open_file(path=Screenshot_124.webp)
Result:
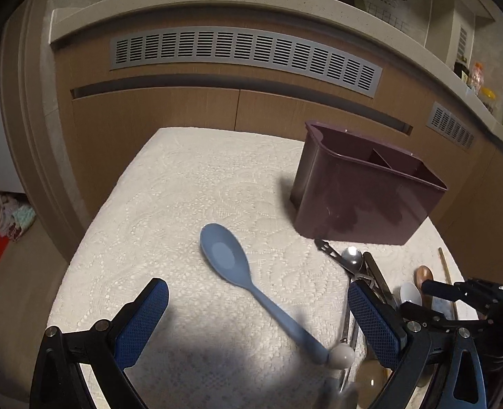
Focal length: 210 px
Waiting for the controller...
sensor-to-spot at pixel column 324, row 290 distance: 7.1 in.
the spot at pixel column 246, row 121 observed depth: 17.1 in.
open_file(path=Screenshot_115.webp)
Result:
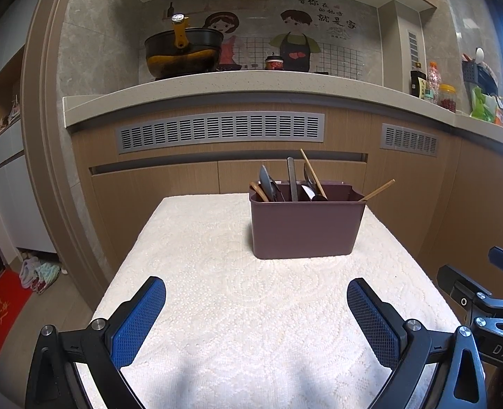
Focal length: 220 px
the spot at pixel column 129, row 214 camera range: 24.8 in.
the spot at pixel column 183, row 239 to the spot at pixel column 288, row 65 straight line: 39.3 in.
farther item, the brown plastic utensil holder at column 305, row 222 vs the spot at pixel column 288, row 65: The spot at pixel column 288, row 65.
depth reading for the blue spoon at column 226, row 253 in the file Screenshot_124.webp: 7.1 in.
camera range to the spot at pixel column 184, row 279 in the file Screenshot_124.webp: 6.8 in.
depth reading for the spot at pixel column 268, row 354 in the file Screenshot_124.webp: 5.2 in.
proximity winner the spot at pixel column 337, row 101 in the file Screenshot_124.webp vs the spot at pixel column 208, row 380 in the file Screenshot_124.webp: The spot at pixel column 208, row 380 in the file Screenshot_124.webp.
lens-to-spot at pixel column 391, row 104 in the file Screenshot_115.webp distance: 18.7 in.
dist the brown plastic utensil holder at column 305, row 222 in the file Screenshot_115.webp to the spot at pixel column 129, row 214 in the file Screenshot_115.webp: 22.8 in.
